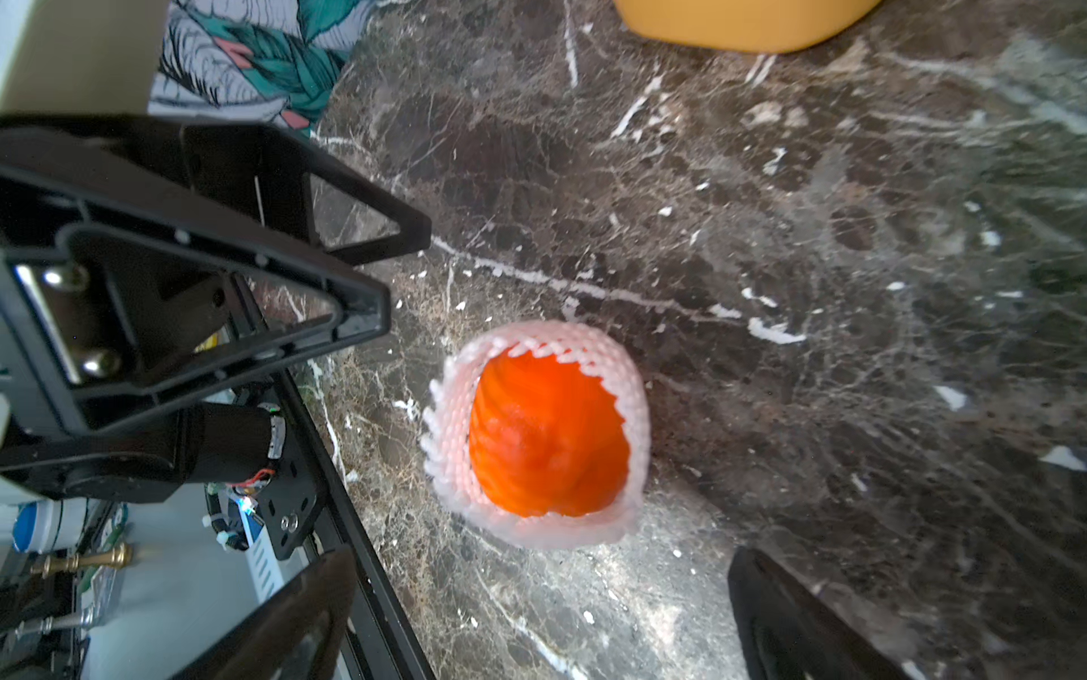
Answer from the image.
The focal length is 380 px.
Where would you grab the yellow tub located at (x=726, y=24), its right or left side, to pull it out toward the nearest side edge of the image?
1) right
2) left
1
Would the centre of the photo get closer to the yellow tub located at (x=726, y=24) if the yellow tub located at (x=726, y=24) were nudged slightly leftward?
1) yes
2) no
1
